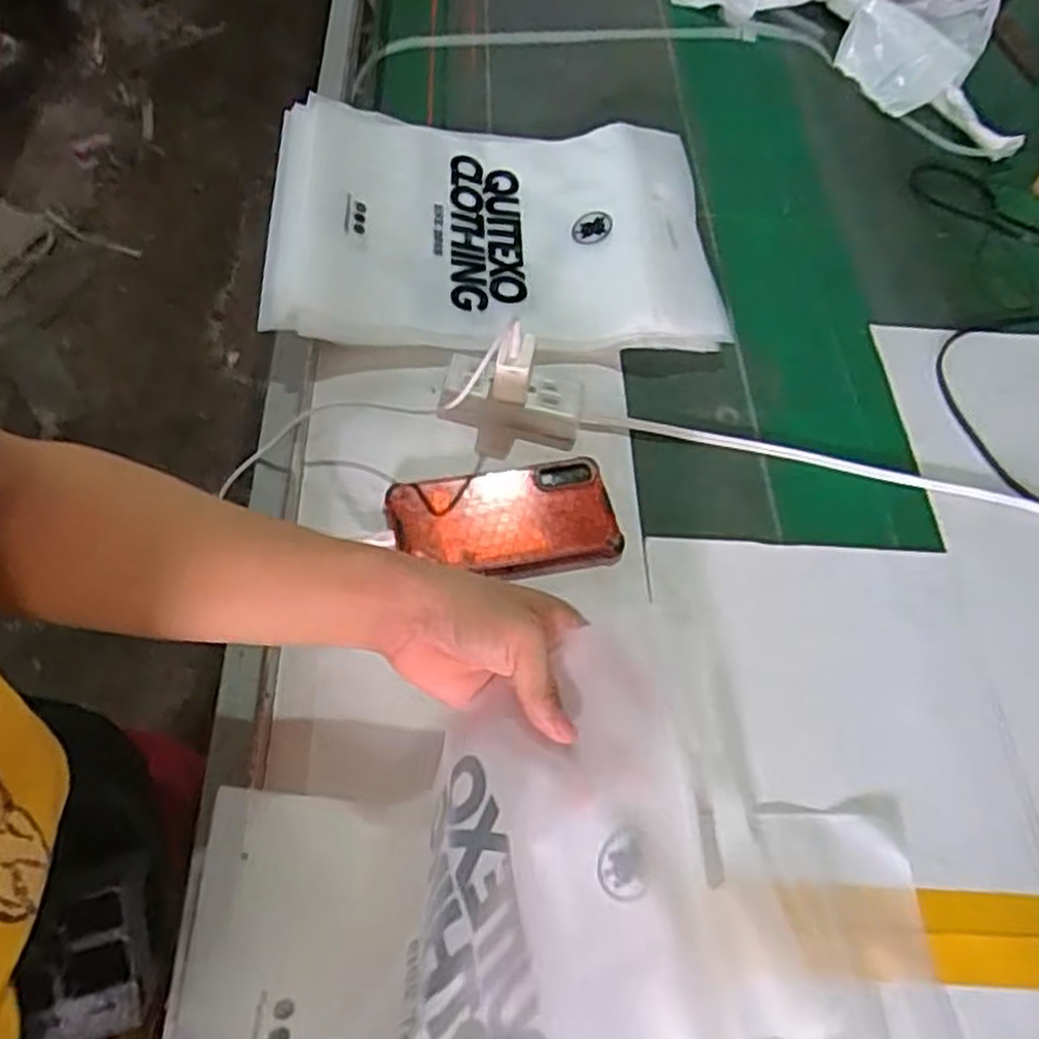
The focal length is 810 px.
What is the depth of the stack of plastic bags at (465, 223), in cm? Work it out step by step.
Opposite edges: (263, 266), (726, 309)
Real size across the view ≈ 42.9 cm
Apparent size = √((726 − 263)² + (309 − 266)²) = 465 px
Depth = focal length × real size ÷ apparent size = 810 × 42.9 ÷ 465 = 74.7 cm
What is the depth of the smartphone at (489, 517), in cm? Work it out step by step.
Opposite edges: (394, 540), (613, 508)
Real size across the view ≈ 16.4 cm
Apparent size = √((613 − 394)² + (540 − 508)²) = 221 px
Depth = focal length × real size ÷ apparent size = 810 × 16.4 ÷ 221 = 60.1 cm
